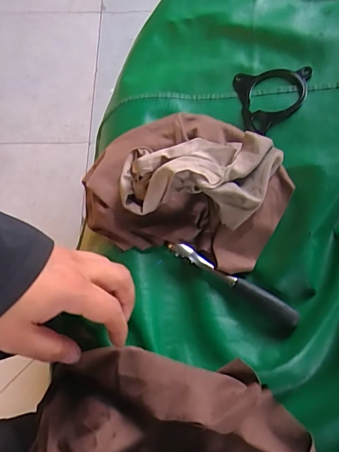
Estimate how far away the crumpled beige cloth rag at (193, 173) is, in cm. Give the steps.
Edges: (124, 163), (268, 185)
Physical size parallel to the image plane ≈ 14.4 cm
Apparent size = √((268 - 124)² + (185 - 163)²) = 146 px
Focal length ≈ 400 px
Depth = focal length · physical size / apparent size = 400 · 14.4 / 146 = 39.5 cm
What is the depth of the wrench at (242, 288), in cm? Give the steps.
Edges: (169, 243), (296, 325)
Physical size parallel to the image plane ≈ 14.4 cm
Apparent size = √((296 - 169)² + (325 - 243)²) = 151 px
Depth = focal length · physical size / apparent size = 400 · 14.4 / 151 = 38.1 cm
